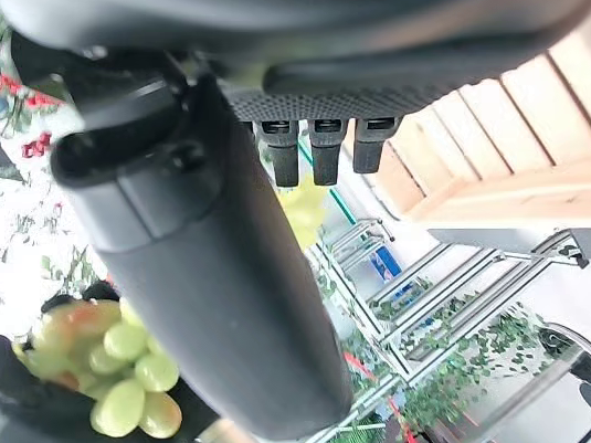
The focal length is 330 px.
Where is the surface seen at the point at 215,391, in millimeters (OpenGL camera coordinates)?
(-18, -38, -75)

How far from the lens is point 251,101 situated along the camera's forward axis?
78 millimetres

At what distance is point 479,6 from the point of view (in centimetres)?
4.6

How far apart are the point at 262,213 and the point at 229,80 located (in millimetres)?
25

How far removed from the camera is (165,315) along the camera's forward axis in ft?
0.204

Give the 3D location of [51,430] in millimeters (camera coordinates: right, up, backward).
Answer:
(-132, -113, -175)

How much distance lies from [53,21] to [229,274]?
4.7cm

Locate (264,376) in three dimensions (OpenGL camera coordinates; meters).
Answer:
(-0.007, -0.035, -0.076)

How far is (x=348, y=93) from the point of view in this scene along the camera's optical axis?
0.070m

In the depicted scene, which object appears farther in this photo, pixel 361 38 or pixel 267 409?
pixel 267 409

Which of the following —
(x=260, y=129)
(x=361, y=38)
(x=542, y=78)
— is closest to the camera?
(x=361, y=38)

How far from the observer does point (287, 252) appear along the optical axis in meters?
0.072

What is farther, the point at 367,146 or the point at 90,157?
the point at 367,146

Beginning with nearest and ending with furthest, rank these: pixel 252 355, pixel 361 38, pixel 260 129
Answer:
1. pixel 361 38
2. pixel 252 355
3. pixel 260 129

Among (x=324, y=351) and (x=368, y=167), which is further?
(x=368, y=167)

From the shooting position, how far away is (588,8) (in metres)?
0.053

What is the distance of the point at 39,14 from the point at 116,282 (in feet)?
0.142

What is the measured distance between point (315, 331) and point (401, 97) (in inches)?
2.31

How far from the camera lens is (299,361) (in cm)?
7.9

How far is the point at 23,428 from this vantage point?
0.167 meters

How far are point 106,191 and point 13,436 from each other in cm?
20.2

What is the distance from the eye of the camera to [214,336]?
6.6cm

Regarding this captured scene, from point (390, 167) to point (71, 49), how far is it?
0.578 m
